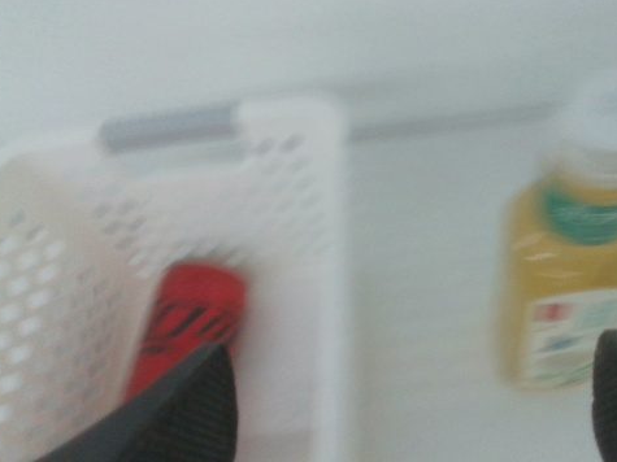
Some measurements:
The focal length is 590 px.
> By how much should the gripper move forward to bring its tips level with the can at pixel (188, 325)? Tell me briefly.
The can at pixel (188, 325): 213 millimeters.
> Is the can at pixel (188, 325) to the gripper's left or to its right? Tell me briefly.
Pretty sure it's left.
